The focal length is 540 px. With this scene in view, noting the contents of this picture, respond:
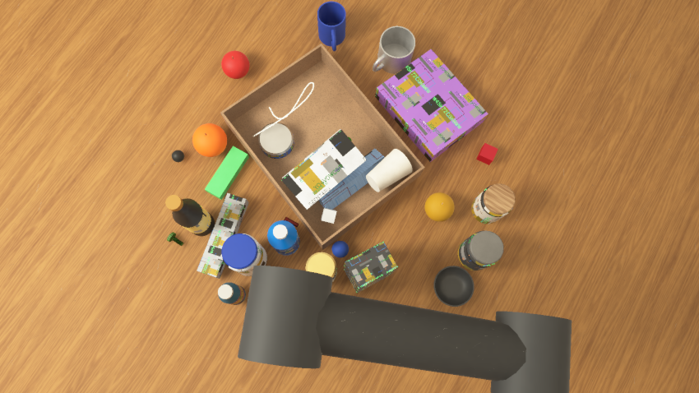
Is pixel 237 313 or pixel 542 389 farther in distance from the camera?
pixel 237 313

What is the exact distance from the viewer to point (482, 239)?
1.17m

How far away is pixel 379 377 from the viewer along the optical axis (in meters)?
1.21

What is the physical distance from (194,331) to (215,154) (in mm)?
415

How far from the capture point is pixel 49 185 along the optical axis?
4.264 ft

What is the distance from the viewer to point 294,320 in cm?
60.8

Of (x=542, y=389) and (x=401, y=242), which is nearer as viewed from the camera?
(x=542, y=389)

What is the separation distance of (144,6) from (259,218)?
0.65 metres

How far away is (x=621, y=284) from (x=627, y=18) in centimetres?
71.5

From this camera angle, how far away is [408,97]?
4.305 feet

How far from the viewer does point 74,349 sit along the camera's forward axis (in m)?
1.21

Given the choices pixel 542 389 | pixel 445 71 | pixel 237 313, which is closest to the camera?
pixel 542 389

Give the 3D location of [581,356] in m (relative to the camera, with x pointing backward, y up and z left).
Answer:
(-1.229, -0.367, -0.533)

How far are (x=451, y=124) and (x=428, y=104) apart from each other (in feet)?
0.24

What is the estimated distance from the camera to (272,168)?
131.7cm

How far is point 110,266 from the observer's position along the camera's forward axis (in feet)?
4.12

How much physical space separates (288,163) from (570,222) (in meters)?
0.70

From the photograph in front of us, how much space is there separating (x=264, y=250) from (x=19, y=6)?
0.93 meters

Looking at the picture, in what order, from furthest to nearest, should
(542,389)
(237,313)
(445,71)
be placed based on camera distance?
(445,71)
(237,313)
(542,389)

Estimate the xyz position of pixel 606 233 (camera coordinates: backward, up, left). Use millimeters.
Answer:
(-1298, -90, -623)

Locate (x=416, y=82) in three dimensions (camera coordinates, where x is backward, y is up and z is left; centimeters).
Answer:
(-132.2, 28.1, -16.5)

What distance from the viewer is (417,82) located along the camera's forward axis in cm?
132.2
